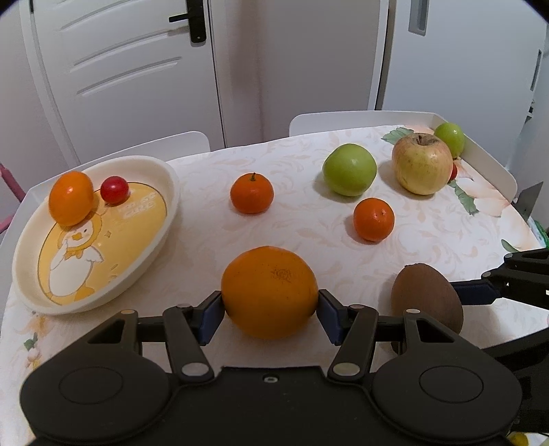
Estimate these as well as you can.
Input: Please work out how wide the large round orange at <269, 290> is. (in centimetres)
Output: Probably around 5.1cm.
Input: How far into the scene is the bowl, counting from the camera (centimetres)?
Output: The bowl sits about 18.8cm away.
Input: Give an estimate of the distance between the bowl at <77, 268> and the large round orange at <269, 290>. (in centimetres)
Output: Roughly 19.1cm.
